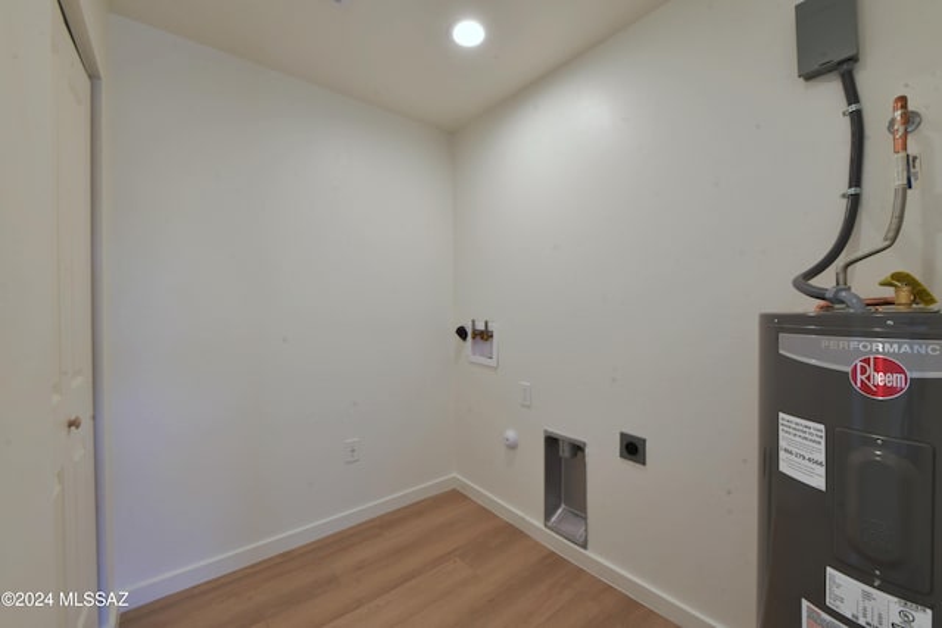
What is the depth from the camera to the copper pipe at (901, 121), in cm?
83.7
